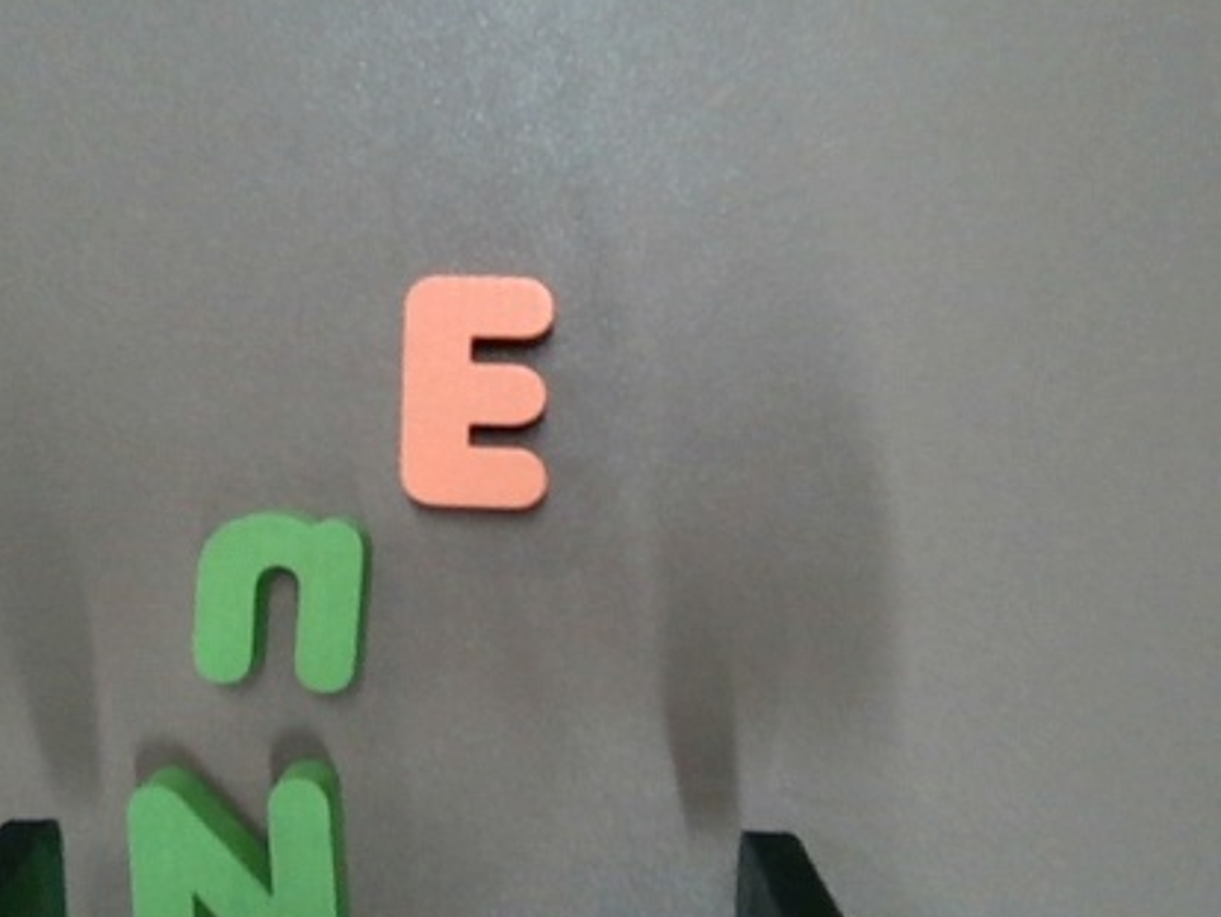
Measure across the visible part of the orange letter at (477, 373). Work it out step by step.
Actual size ≈ 3.2 cm
Endpoints: (473, 508), (480, 278)
Size in pixels = sqrt((480 - 473)^2 + (508 - 278)^2) = 230 px
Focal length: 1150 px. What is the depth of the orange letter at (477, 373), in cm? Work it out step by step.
Distance = focal length * actual size / size in pixels = 1150 * 3.2 / 230 = 16.0 cm
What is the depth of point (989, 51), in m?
0.160
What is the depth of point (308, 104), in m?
0.164
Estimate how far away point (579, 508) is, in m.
0.165
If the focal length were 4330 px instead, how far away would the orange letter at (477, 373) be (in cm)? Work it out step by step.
Distance = focal length * actual size / size in pixels = 4330 * 3.2 / 230 = 60.2 cm
